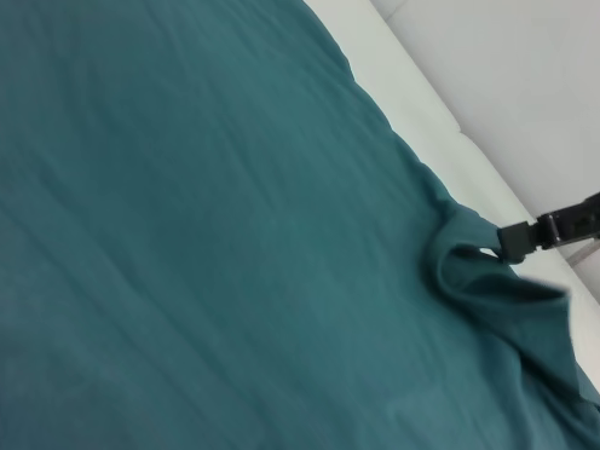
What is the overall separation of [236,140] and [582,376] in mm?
289

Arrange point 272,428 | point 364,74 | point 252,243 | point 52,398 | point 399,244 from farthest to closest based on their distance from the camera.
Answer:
point 364,74 → point 399,244 → point 252,243 → point 272,428 → point 52,398

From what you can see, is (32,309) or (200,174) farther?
(200,174)

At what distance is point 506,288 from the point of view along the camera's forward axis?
1.631 feet

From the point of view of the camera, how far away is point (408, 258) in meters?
0.481

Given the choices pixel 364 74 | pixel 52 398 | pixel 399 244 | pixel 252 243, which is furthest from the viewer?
pixel 364 74

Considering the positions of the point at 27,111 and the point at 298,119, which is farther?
the point at 298,119

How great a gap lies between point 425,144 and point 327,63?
14.5 cm

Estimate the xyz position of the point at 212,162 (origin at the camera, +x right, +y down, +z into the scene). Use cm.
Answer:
(-4.5, -3.2, 37.6)

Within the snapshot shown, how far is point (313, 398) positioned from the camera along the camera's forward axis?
1.018 ft

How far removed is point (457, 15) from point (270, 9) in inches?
14.08

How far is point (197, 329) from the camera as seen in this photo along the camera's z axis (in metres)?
0.284

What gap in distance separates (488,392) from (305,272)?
0.144 metres

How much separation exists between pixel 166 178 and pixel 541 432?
27.3 cm

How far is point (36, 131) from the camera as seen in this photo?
290 millimetres

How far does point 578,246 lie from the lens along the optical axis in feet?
2.670

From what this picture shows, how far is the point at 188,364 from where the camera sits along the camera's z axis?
0.877 feet

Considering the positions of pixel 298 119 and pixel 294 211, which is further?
pixel 298 119

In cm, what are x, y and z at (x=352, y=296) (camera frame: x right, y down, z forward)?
(2.8, 3.8, 39.2)

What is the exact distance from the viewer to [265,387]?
29.1 centimetres

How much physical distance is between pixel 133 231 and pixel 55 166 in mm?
39

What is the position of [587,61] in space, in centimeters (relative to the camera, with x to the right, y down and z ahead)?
(31.0, -17.8, 80.3)

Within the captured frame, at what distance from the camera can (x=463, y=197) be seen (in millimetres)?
678
